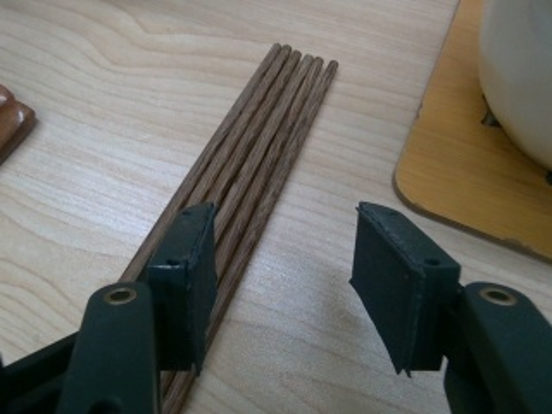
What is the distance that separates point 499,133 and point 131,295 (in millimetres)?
150

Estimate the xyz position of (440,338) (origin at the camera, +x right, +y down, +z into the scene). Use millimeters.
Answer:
(32, 26, 75)

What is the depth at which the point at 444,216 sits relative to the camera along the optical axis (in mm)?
137

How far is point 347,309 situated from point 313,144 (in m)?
0.07

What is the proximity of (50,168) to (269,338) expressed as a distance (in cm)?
11.1

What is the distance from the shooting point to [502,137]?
15.1 cm

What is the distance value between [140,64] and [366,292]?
0.15 m

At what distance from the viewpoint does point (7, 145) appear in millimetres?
148

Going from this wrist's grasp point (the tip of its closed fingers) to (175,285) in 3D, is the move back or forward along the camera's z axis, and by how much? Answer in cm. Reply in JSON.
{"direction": "back", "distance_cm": 4.4}

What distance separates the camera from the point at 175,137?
0.507ft

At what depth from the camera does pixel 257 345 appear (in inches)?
4.73

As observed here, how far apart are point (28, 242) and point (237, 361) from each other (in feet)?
0.29

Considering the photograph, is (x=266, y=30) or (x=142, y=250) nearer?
(x=142, y=250)

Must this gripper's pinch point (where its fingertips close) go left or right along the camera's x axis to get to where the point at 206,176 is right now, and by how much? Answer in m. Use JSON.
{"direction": "left", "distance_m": 0.029}

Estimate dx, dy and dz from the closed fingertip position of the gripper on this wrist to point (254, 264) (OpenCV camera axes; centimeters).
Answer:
(-1.0, 1.4, 1.9)

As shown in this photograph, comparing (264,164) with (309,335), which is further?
(264,164)

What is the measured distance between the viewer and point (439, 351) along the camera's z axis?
7.6 centimetres

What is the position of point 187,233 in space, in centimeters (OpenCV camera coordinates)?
(-2.0, 0.6, 8.1)

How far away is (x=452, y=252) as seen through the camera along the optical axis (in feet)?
0.44

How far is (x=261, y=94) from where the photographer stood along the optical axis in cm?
16.0

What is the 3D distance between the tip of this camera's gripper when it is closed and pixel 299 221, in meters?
0.03

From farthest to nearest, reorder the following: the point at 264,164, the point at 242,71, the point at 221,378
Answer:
the point at 242,71 > the point at 264,164 > the point at 221,378

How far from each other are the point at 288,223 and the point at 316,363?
4.8cm

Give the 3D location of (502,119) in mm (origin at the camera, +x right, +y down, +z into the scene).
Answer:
(79, -30, 135)

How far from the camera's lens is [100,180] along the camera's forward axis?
14.6cm

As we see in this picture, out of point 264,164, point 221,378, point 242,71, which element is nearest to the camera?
point 221,378
